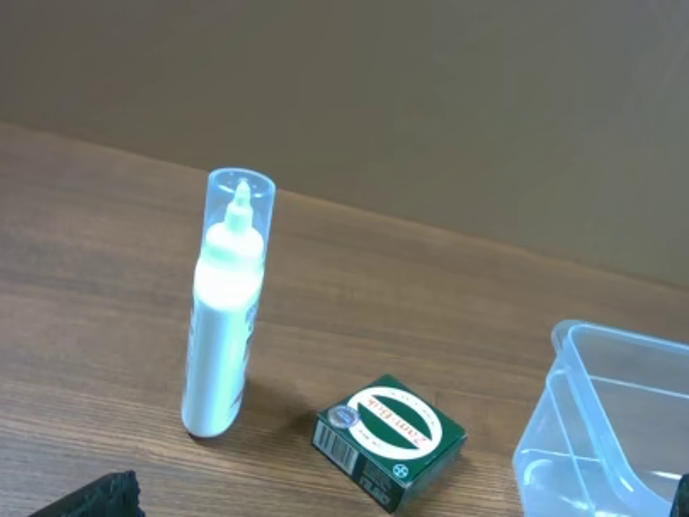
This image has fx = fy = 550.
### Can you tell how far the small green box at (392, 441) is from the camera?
11.7 in

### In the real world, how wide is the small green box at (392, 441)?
2.6 in

